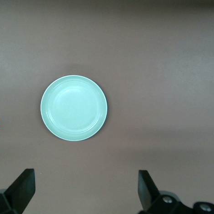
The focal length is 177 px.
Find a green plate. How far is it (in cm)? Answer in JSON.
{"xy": [73, 107], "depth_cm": 54.5}
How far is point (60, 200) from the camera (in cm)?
58.2
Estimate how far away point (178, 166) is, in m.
0.582
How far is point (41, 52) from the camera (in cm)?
53.1
